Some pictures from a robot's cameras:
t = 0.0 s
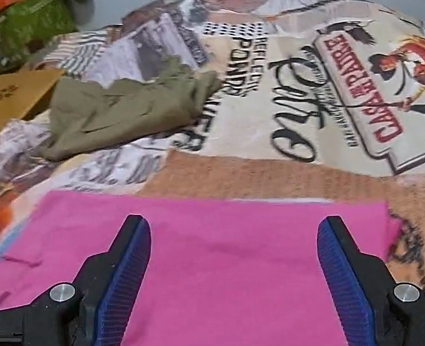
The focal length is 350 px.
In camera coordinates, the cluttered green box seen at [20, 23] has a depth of 135.2cm.
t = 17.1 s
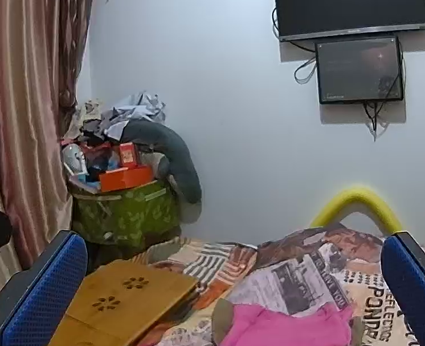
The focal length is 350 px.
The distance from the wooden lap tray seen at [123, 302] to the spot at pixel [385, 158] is 129.9cm.
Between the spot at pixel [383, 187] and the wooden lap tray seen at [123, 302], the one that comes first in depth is the wooden lap tray seen at [123, 302].
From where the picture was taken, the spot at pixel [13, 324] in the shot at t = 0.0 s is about 7.1cm away.
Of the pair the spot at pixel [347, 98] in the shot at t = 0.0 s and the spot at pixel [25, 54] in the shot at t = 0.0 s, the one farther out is the spot at pixel [25, 54] in the shot at t = 0.0 s.
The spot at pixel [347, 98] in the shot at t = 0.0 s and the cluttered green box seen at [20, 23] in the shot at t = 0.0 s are 151.7cm apart.
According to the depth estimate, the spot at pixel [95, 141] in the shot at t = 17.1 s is 205.8cm from the camera.
